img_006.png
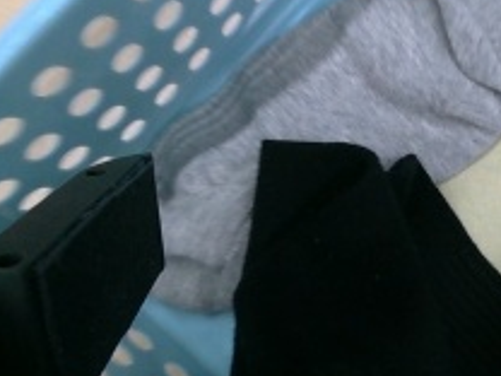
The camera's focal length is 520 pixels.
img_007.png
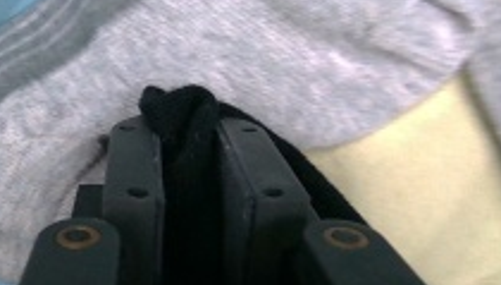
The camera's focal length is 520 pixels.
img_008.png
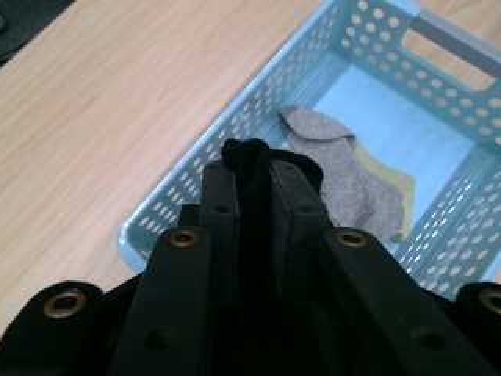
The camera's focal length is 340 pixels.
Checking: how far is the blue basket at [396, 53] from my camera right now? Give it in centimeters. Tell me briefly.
About 31.6 cm.
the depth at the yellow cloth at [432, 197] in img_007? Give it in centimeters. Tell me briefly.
13.5 cm from the camera.
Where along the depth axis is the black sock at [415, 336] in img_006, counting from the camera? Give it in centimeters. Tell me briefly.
Approximately 14.1 cm.
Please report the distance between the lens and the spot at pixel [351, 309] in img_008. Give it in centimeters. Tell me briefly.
Around 6.2 cm.
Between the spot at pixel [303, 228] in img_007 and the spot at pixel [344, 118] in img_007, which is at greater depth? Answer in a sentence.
My answer is the spot at pixel [344, 118] in img_007.
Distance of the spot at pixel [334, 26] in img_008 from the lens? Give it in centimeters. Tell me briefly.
Somewhere near 32.2 cm.
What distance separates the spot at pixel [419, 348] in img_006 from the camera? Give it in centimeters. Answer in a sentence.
I'd estimate 14.2 cm.
